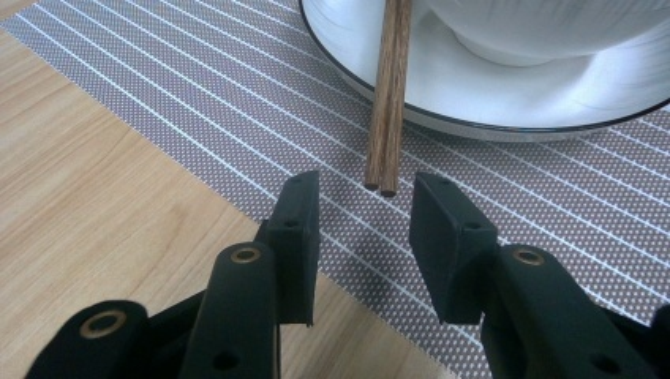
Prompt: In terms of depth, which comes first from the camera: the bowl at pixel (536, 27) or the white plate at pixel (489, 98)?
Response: That would be the bowl.

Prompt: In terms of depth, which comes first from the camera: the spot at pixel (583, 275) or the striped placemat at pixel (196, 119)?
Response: That would be the spot at pixel (583, 275).

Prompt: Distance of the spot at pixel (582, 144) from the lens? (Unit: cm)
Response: Approximately 14.8 cm.

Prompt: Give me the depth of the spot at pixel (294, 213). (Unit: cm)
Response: Maybe 7.9 cm.

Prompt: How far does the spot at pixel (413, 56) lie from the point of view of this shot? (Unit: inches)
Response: Maybe 6.7 in.

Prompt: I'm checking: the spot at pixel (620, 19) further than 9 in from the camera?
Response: Nope

